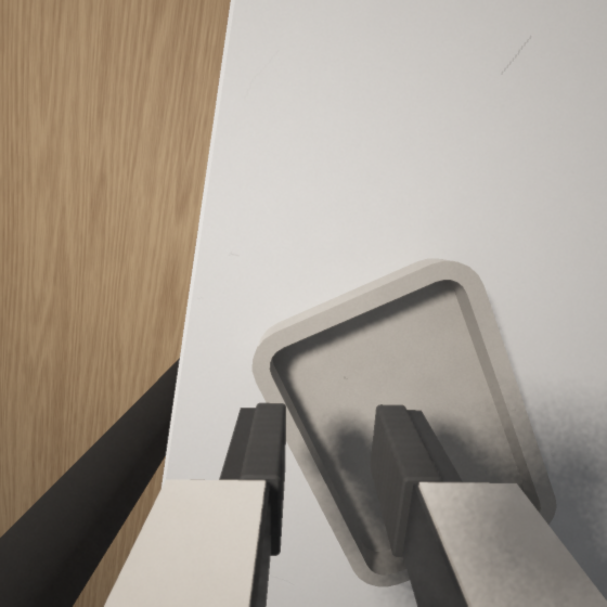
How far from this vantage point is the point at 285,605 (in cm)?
16.6

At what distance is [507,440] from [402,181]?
122mm

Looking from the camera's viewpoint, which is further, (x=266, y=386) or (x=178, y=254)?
(x=178, y=254)

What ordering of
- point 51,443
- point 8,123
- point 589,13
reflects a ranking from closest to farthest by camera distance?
point 589,13 → point 8,123 → point 51,443

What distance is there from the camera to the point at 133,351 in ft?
2.92

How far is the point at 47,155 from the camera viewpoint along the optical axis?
0.79 metres

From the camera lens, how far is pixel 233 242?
0.420 ft

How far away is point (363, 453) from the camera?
14.4 centimetres

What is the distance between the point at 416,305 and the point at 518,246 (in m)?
0.05

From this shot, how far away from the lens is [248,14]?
0.11m

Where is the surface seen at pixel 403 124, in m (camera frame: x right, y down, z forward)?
(0.037, -0.067, 0.119)

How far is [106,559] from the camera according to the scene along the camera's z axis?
1033 millimetres

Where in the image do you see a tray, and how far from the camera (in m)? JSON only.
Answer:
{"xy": [412, 367], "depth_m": 0.136}

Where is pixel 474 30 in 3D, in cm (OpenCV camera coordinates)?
(6.0, -9.6, 11.3)

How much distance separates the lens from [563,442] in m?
0.15

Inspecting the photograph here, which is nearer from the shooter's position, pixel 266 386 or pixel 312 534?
pixel 266 386

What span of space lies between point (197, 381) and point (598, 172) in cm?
18.1

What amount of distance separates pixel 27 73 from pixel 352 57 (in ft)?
3.34
